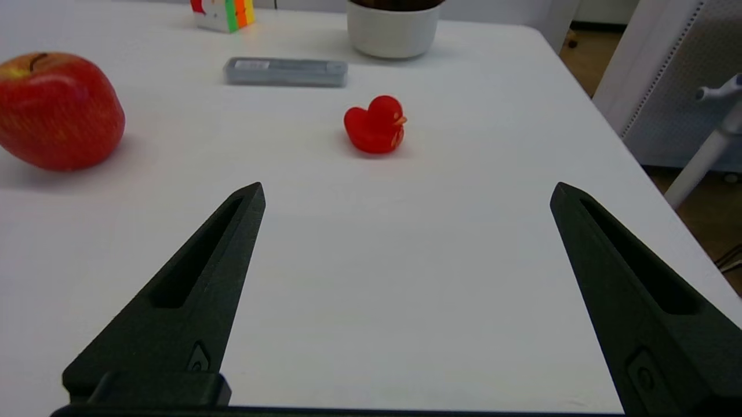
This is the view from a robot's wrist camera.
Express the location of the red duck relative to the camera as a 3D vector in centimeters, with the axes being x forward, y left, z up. 29.6, -0.1, 6.9
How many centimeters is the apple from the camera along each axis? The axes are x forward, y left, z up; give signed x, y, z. 24.0, 20.1, 6.9
